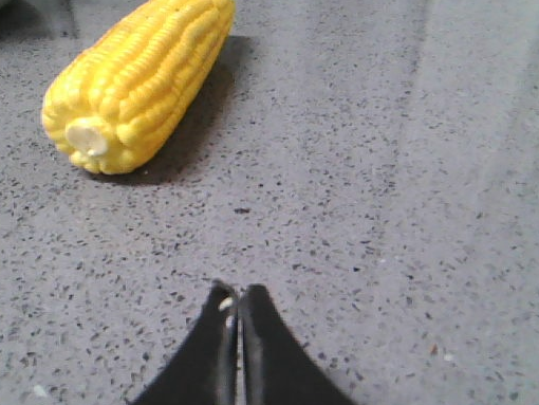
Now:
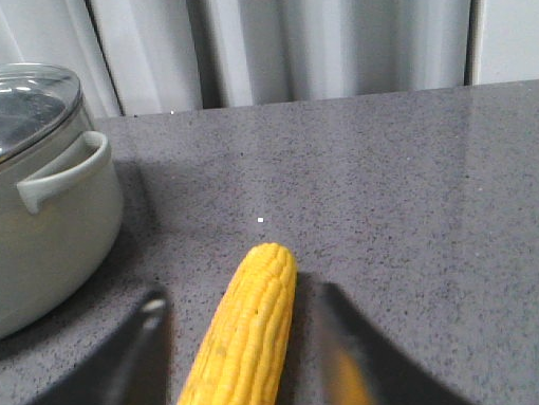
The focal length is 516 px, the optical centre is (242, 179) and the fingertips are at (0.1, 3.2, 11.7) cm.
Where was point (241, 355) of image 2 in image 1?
[151, 34]
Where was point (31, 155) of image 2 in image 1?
out of view
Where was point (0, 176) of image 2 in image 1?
out of view
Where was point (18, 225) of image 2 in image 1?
out of view
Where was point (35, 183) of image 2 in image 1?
out of view
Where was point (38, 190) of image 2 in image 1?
out of view
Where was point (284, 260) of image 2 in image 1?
out of view
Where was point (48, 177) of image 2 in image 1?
out of view
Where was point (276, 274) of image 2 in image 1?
out of view
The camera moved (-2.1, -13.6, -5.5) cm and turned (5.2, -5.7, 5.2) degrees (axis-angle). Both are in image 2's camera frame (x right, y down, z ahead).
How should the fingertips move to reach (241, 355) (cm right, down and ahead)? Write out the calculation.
Same point in image 1: (151, 34)
Lens distortion: small
With the camera's turn undone = (151, 34) rotated by (-5.2, 5.7, -5.2) degrees = (194, 91)
Shift in y = 91 − 355 = -264 px
Pixels from centre = 91 − 179 = -88 px
Depth = (focal length × move down − pixels from centre × move ahead) ÷ shift = (516 × (-13.6) − (-88) × (-5.5)) ÷ (-264) = (-7017.6 − 484) ÷ (-264) = -7501.6 ÷ (-264) = 28.4 cm
Right of the camera = (x − centre x) × depth ÷ focal length = (241 − 242) × 28.4 ÷ 516 = -0.1 cm
Down from the camera = (y − centre y) × depth ÷ focal length = (355 − 179) × 28.4 ÷ 516 = 9.7 cm
Offset = (right, down, depth) − fingertips = (-0.1, 9.7, 28.4) − (0.1, 3.2, 11.7) = (-0.2, 6.5, 16.7) cm
Would the fingertips close on that exact spot? no
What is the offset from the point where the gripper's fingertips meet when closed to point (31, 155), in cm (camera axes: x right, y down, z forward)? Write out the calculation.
Same point in image 1: out of view, so can't triangulate
Depth ≈ 33.9 cm
Right of the camera ≈ -13.7 cm
Down from the camera ≈ -1.5 cm
Offset = (right, down, depth) − fingertips = (-13.7, -1.5, 33.9) − (0.1, 3.2, 11.7) = (-13.8, -4.7, 22.2) cm
Would the fingertips close on that exact spot? no
